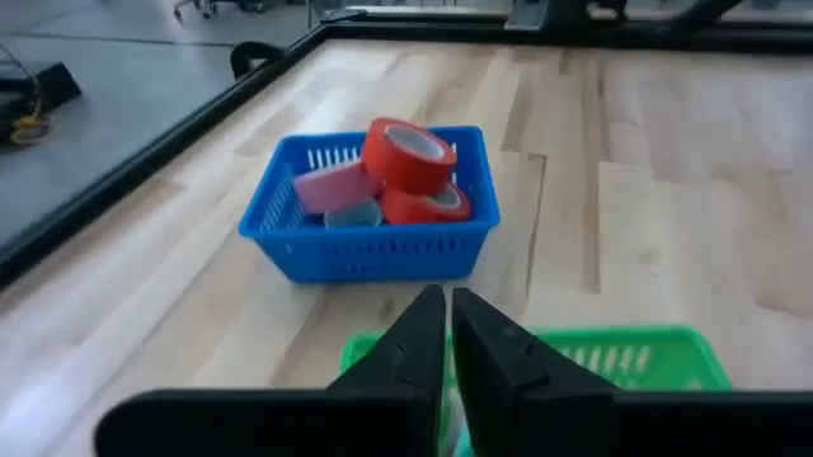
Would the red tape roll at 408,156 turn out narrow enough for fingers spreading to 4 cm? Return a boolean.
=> False
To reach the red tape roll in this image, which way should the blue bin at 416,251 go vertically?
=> Up
